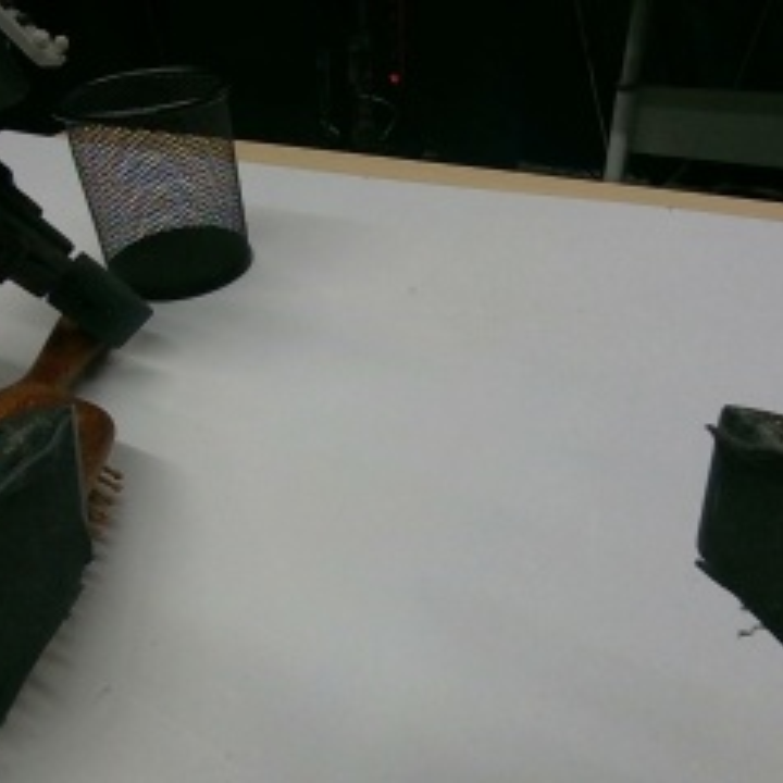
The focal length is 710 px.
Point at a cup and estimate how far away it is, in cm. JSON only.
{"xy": [148, 125], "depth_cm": 32.3}
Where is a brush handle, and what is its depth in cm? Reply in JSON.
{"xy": [73, 350], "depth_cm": 31.1}
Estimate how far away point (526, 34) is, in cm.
159.1
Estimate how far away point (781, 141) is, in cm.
136.1
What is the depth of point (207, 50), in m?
1.720
